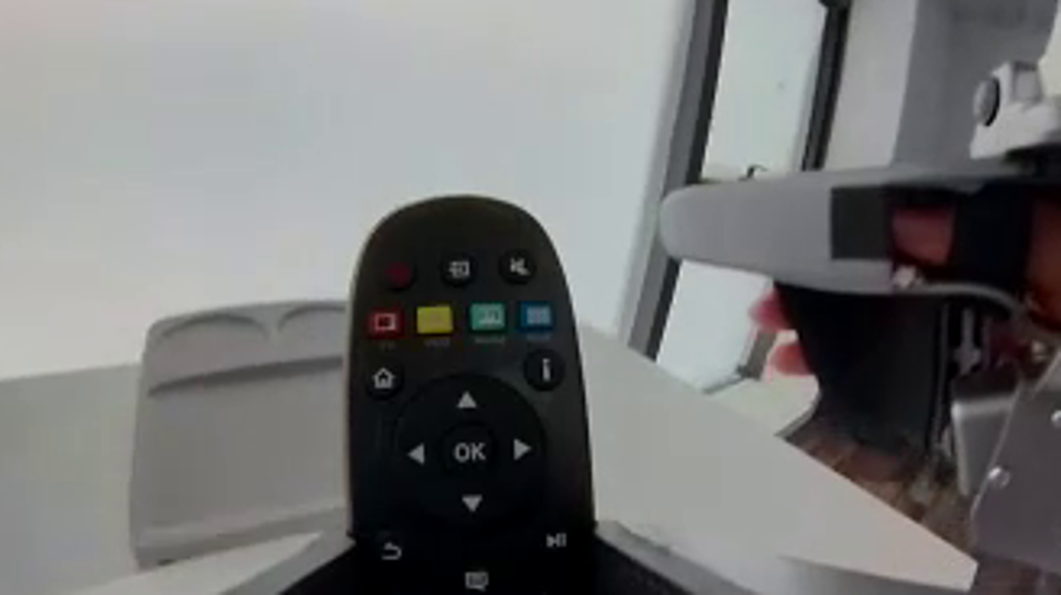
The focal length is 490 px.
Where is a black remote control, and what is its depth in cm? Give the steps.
Position in the image: (467, 383)
Endpoints: (350, 504), (589, 494)
Size in the image = √((589 − 350)² + (504 − 494)²) = 239 px
Actual size ≈ 4.7 cm
Distance = focal length × actual size ÷ size in the image = 490 × 4.7 ÷ 239 = 9.6 cm
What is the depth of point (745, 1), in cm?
114.9
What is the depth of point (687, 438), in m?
0.441
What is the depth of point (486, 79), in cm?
90.8
